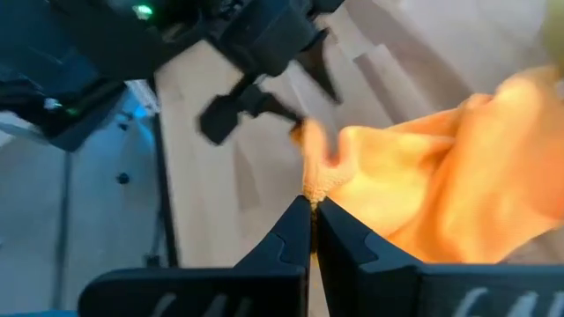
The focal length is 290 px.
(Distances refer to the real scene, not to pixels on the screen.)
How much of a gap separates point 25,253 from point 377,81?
2.147m

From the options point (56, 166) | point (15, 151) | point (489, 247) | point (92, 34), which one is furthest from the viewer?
point (15, 151)

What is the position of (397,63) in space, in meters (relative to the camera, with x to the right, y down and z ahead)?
(0.137, -0.120, 0.354)

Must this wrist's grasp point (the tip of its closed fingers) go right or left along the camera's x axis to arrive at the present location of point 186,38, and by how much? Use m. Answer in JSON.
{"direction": "left", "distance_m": 0.069}

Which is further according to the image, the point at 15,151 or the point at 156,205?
the point at 15,151

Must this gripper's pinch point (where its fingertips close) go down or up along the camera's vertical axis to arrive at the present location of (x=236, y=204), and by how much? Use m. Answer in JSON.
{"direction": "down", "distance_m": 0.039}

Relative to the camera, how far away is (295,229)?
0.075 metres

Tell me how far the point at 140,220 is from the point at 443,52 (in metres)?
0.468

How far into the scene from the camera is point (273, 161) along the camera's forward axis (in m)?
0.372

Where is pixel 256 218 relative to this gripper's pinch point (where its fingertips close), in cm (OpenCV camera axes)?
(-4.8, 5.4, 24.2)

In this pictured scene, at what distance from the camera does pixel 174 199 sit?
41.4 cm

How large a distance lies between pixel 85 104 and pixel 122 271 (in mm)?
667

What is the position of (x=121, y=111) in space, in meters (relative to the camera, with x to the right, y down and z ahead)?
(-0.323, -0.095, 0.555)

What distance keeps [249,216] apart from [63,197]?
6.059 ft

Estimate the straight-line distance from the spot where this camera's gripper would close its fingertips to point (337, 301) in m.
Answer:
0.039

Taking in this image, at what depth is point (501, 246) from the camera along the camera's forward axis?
23.0 centimetres

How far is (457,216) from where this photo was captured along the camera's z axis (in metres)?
0.241

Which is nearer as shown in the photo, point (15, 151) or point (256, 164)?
point (256, 164)

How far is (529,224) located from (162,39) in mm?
308

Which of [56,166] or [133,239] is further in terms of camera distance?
[56,166]

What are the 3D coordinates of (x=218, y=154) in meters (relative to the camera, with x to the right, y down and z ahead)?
(-0.097, -0.008, 0.412)

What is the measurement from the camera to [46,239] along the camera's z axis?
159.5 centimetres

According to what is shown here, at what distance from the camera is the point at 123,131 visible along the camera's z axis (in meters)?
0.533

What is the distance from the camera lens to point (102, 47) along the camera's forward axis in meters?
0.169

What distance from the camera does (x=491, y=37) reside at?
0.319 meters

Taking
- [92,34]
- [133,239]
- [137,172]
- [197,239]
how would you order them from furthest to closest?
[137,172] > [133,239] > [197,239] > [92,34]

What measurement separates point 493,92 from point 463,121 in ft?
0.228
